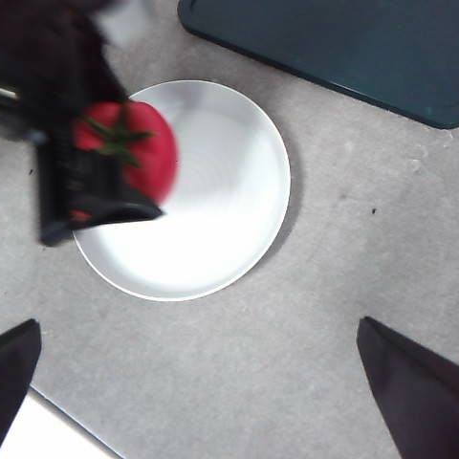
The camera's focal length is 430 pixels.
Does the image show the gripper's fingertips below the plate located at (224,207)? Yes.
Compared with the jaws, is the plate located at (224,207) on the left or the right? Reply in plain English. For alignment with the plate located at (224,207), the direction of travel is right.
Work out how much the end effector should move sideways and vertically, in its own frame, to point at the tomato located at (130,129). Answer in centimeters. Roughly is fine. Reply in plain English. The sideways and vertical offset from the gripper's axis to the tomato located at (130,129) is 4 centimeters to the left and 4 centimeters up.
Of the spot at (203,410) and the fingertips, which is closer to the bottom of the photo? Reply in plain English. The spot at (203,410) is nearer the bottom of the photo than the fingertips.
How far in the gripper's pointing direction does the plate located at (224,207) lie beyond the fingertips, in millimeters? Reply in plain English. Depth-wise, along the approach, the plate located at (224,207) lies in front of the fingers by 224 millimeters.
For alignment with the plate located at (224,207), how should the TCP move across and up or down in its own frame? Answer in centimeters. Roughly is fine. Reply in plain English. To center the plate located at (224,207) on the tool axis, the gripper moves 2 centimeters to the right and 4 centimeters down.
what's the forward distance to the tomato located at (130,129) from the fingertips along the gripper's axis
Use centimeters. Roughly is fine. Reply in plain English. Counting only the direction the gripper points, the tomato located at (130,129) is ahead of the jaw tips by 13 centimeters.
